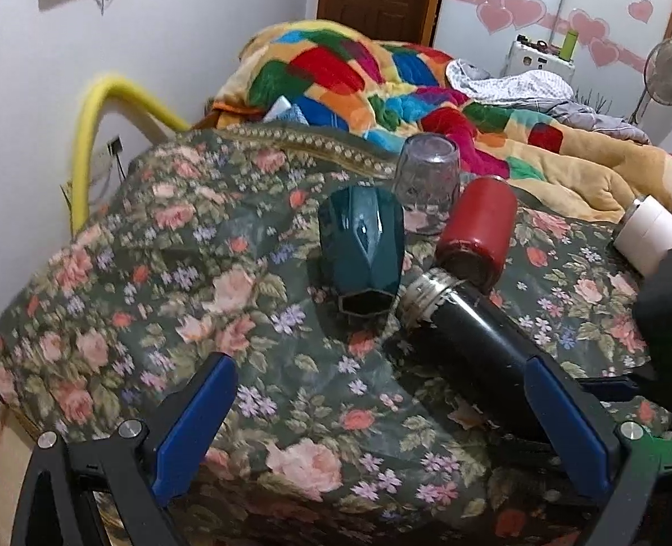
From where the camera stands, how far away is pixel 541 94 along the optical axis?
762mm

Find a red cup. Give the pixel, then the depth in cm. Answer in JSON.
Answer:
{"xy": [476, 234], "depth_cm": 25.8}

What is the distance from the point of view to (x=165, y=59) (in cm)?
112.8

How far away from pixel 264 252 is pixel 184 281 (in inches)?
3.70

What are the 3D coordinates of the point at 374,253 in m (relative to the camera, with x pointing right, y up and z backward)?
(0.028, 0.014, -0.246)

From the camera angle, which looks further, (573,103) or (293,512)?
(573,103)

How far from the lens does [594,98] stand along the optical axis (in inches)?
60.18

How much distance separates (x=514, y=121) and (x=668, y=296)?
789 millimetres

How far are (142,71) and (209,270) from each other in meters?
1.220

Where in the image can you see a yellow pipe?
[93, 121]

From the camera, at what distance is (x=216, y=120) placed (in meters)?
0.754

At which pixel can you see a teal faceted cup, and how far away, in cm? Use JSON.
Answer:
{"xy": [363, 251], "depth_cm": 24.6}

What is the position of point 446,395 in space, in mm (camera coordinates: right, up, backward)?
(79, -90, -232)

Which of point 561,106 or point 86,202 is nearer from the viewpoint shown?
point 561,106

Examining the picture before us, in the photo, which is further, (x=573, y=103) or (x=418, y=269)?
(x=573, y=103)

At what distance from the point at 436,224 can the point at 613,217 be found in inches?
18.42

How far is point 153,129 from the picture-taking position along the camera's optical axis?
1.236 metres

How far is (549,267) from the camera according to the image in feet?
1.018

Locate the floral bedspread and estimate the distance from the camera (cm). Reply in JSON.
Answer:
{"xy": [166, 256], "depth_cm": 35.2}

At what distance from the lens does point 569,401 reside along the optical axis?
7.6 cm

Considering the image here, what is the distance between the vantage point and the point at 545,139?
2.172ft

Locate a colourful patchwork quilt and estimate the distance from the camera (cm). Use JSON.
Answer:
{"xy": [380, 88], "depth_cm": 75.7}

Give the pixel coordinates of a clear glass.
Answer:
[428,177]
